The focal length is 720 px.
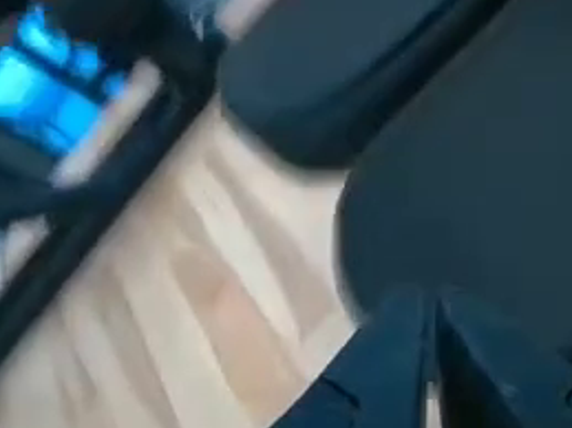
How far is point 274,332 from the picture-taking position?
44.6cm

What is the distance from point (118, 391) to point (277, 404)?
0.546ft

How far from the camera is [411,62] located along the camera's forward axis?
0.599 ft

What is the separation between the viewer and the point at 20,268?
725 millimetres

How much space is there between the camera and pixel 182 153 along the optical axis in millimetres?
643

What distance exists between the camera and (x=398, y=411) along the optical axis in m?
0.068

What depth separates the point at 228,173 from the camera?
0.574 metres

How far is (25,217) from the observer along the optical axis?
0.628 m

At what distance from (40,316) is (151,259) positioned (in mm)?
157

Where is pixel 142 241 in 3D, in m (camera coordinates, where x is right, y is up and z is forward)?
(-0.116, -0.022, 0.616)

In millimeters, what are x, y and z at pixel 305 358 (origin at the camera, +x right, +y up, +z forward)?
(13, -82, 415)

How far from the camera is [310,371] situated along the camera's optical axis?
0.408m

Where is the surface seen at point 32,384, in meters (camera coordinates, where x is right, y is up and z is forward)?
(-0.208, -0.142, 0.630)

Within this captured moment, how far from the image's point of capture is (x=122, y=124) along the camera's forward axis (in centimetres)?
71.7

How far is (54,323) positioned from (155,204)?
0.141 metres
